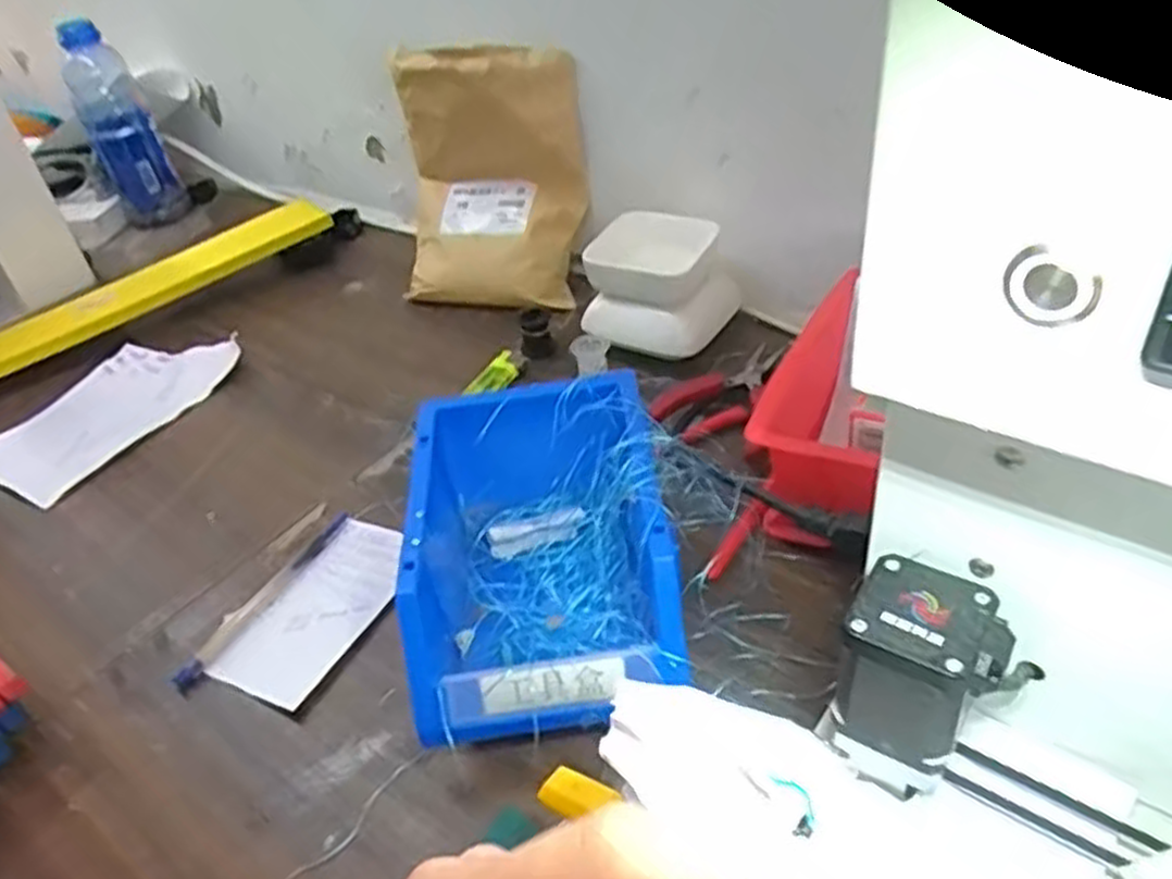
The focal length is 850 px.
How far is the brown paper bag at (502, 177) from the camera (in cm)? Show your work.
Edges: (489, 45), (489, 306)
True size parallel to the image plane ≈ 20.9 cm
Size in the image = 306 - 45 = 261 px
Depth = focal length * true size / size in the image = 850 * 20.9 / 261 = 68.1 cm
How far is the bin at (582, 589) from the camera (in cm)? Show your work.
Edges: (541, 383), (541, 734)
True size parallel to the image plane ≈ 17.7 cm
Size in the image = 734 - 383 = 351 px
Depth = focal length * true size / size in the image = 850 * 17.7 / 351 = 42.9 cm
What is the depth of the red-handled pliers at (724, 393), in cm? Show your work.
Edges: (648, 412), (788, 348)
True size parallel to the image plane ≈ 10.1 cm
Size in the image = sqrt((788 - 648)^2 + (412 - 348)^2) = 154 px
Depth = focal length * true size / size in the image = 850 * 10.1 / 154 = 55.7 cm
